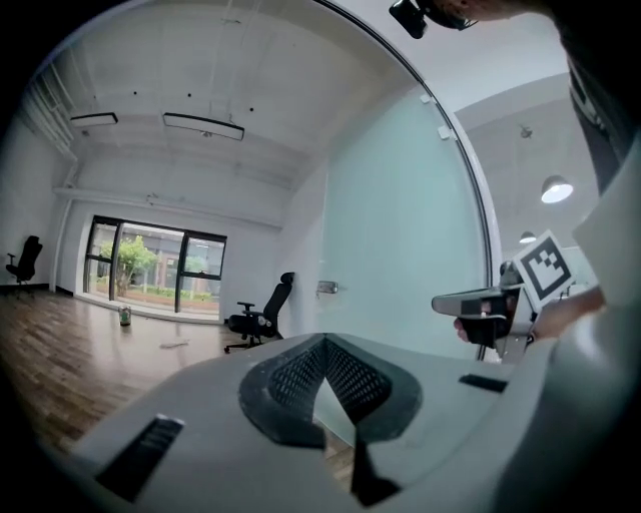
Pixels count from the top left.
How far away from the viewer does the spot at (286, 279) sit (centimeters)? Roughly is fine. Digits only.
208
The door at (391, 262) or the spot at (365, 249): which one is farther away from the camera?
spot at (365, 249)
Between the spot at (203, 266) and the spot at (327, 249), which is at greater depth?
spot at (203, 266)
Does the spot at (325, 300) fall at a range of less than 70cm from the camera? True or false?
false
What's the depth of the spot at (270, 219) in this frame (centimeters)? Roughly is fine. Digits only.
302
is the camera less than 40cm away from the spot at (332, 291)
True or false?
false
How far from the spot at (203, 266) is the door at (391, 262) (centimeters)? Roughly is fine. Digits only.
342
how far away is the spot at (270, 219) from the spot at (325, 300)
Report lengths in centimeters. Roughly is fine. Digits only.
252
